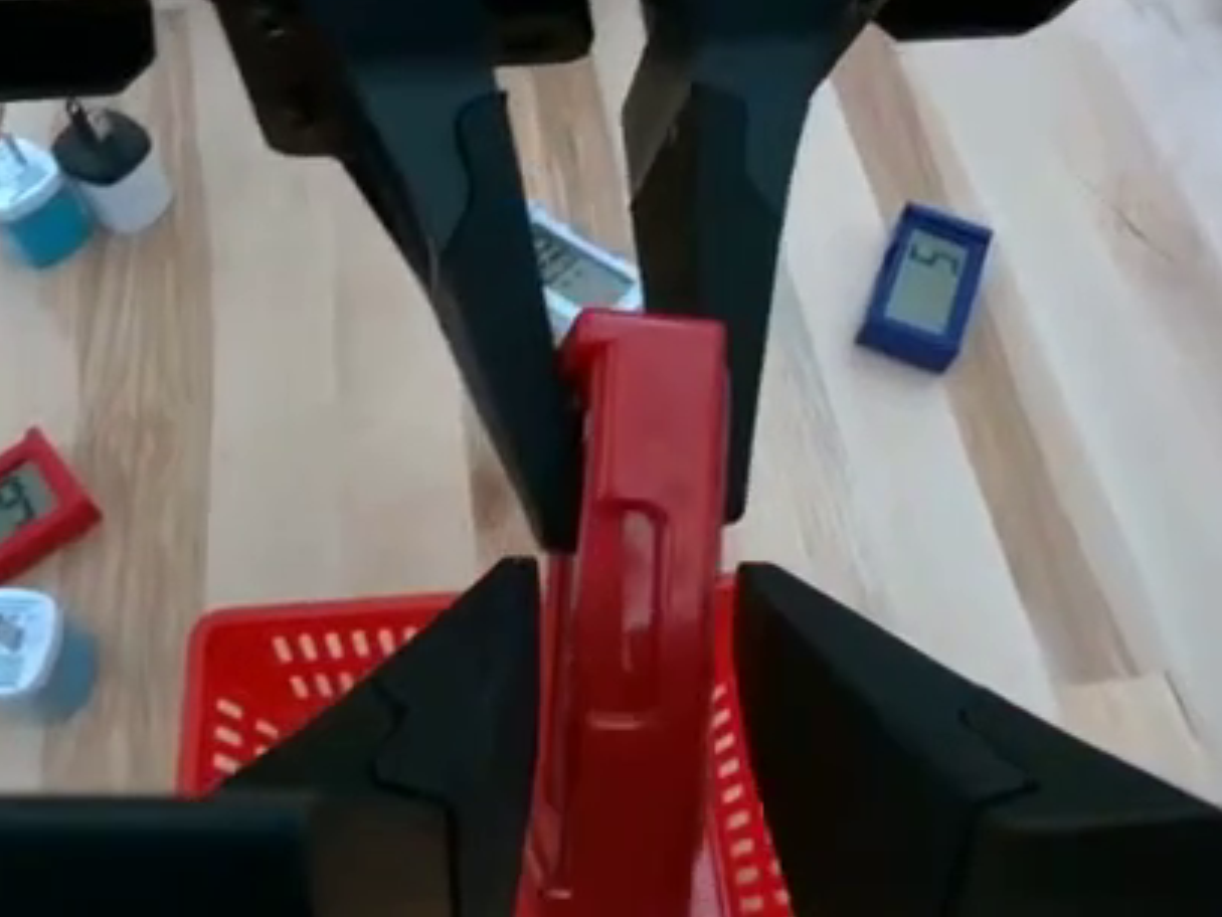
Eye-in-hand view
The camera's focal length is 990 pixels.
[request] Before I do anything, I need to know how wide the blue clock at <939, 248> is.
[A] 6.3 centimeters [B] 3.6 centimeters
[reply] B
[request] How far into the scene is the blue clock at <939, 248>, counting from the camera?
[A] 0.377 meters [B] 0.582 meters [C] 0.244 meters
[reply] A
